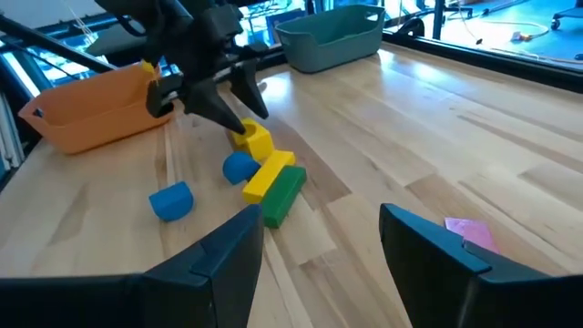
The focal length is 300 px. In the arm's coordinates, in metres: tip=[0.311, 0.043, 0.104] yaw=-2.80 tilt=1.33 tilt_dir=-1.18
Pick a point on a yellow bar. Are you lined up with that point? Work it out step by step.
Yellow bar: pixel (282, 158)
Where the gripper would land if it went straight down: below the image
Error right in the image ≈ -0.047 m
Error up in the image ≈ 0.195 m
Image right, in the arm's axes = (cos(yaw), sin(yaw)) = (cos(-2.80), sin(-2.80)) = (-0.942, -0.335)
Image up, in the arm's axes = (-sin(yaw), cos(yaw)) = (0.335, -0.942)
Move = error right * image right + error up * image up = -0.047 * (-0.942, -0.335) + 0.195 * (0.335, -0.942) = (0.110, -0.168) m
New position = tip + move = (0.311, 0.043) + (0.110, -0.168) = (0.421, -0.125) m
Length of the move = sqrt(0.110^2 + (-0.168)^2) = 0.201 m
Lined up (within 0.02 m)? 0.201 >= 0.02, so no
